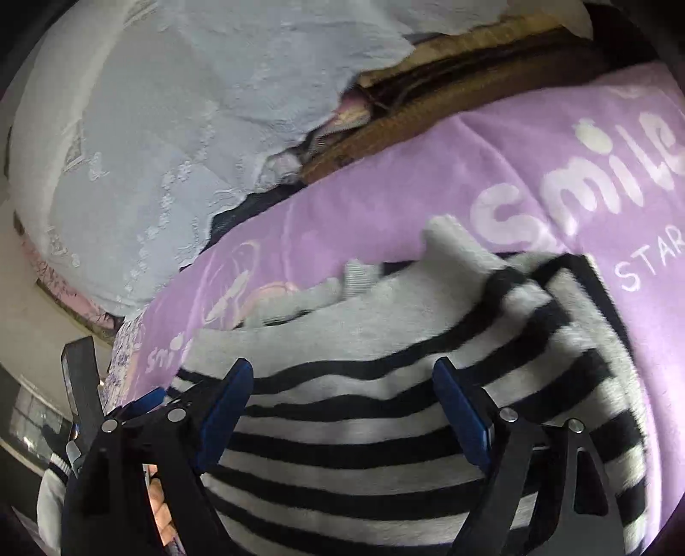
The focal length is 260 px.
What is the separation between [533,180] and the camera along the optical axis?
0.137 meters

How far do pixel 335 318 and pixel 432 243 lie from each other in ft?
0.290

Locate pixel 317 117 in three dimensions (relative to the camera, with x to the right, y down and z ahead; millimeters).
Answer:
(-44, -287, 367)

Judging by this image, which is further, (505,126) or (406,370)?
(505,126)

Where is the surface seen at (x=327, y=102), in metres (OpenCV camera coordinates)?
(-0.026, -0.302, 0.343)

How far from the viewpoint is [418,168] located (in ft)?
0.691

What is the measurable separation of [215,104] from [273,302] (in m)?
0.396

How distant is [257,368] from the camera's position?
208mm

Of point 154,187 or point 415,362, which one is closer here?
point 415,362

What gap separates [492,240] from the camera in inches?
6.02

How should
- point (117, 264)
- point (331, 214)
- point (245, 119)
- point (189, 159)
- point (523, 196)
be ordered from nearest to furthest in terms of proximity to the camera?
point (523, 196), point (331, 214), point (245, 119), point (189, 159), point (117, 264)

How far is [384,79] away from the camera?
31.8 centimetres

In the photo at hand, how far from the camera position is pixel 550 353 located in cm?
8.1

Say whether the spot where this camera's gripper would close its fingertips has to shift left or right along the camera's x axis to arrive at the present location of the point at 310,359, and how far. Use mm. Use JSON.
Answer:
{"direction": "left", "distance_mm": 24}

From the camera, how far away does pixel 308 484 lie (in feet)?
0.379

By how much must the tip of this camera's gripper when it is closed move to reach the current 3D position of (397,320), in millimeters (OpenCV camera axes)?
(32, -18, 33)

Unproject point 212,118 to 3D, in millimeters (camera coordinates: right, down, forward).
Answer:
(-246, -325, 372)

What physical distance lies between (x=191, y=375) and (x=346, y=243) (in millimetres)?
221

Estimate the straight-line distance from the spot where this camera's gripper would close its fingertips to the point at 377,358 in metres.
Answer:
0.030

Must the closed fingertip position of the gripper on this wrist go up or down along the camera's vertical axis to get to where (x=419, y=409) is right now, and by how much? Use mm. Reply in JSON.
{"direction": "down", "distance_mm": 21}

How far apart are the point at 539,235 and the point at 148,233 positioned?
0.804 meters

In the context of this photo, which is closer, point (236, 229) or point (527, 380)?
point (527, 380)

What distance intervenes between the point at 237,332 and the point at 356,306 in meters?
0.142

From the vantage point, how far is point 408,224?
19.9 centimetres

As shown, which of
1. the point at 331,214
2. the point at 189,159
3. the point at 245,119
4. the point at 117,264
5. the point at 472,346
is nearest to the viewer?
the point at 472,346

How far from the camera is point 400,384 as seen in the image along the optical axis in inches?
5.18

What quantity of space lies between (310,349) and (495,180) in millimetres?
184
